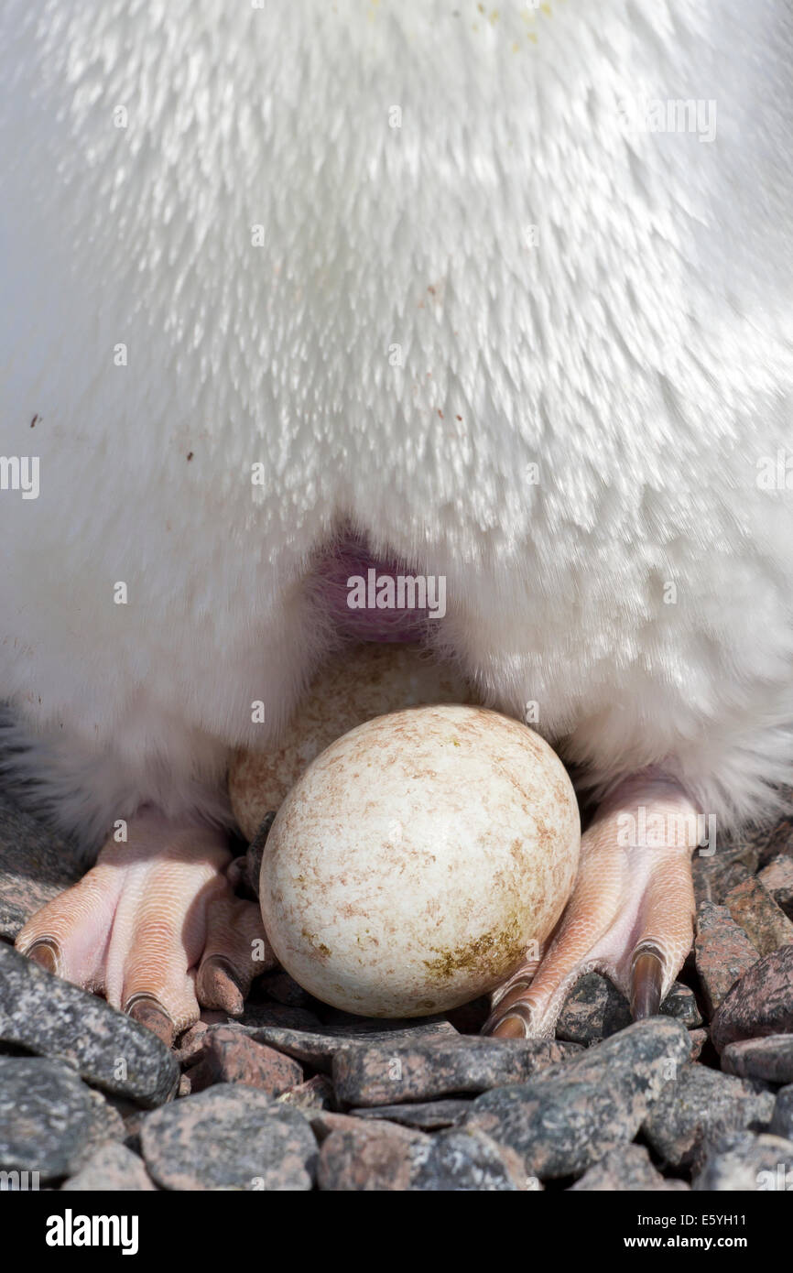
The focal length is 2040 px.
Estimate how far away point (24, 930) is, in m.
0.43
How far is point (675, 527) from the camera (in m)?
0.38
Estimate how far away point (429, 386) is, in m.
0.36
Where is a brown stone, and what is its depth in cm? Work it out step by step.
Location: (440, 1068)
Endpoints: (333, 1081), (578, 1050)
Span in the image = √((578 - 333)² + (1081 - 1050)²) = 247 px
True span ≈ 4.3 cm
Depth = focal length × true span / span in the image = 2040 × 4.3 / 247 = 35.5 cm
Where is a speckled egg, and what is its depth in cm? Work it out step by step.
Location: (420, 859)
Endpoints: (287, 972), (548, 747)
Span in the image = √((548 - 287)² + (972 - 747)²) = 345 px
True span ≈ 6.5 cm
Depth = focal length × true span / span in the image = 2040 × 6.5 / 345 = 38.4 cm
